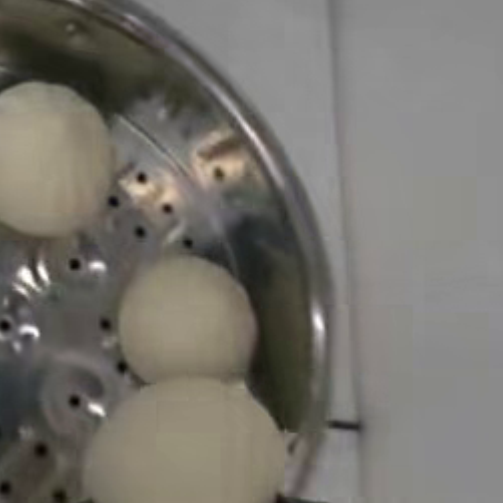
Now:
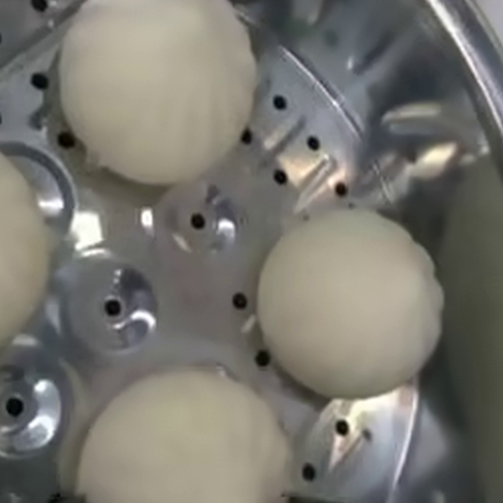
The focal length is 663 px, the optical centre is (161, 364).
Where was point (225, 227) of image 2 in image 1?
[96, 267]
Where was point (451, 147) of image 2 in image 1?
[259, 213]
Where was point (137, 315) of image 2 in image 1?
[24, 329]
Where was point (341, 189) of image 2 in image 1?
[186, 241]
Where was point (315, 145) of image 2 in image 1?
[168, 209]
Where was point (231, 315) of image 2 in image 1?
[99, 334]
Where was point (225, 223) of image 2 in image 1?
[96, 264]
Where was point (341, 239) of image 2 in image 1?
[172, 277]
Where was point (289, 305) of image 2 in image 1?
[134, 324]
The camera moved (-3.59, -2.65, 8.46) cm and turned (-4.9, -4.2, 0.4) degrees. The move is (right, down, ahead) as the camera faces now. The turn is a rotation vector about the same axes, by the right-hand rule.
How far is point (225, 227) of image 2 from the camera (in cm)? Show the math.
Same point in image 1: (96, 267)
Lens distortion: small
Corrected for the turn = (96, 267) rotated by (4.9, 4.2, -0.4) degrees = (143, 209)
Parallax in x = 143 − 225 = -82 px
Pixels from centre = 143 − 161 = -18 px
Depth = (focal length × move right − pixels from centre × move ahead) ÷ parallax = (663 × (-3.59) − (-18) × 8.46) ÷ (-82) = (-2380.17 − (-152.28)) ÷ (-82) = -2227.89 ÷ (-82) = 27.2 cm
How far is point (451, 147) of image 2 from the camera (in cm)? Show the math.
Same point in image 1: (259, 213)
Lens distortion: small
Corrected for the turn = (259, 213) rotated by (4.9, 4.2, -0.4) degrees = (311, 149)
Parallax in x = 311 − 451 = -140 px
Pixels from centre = 311 − 161 = 150 px
Depth = (focal length × move right − pixels from centre × move ahead) ÷ parallax = (663 × (-3.59) − 150 × 8.46) ÷ (-140) = (-2380.17 − 1269) ÷ (-140) = -3649.17 ÷ (-140) = 26.1 cm
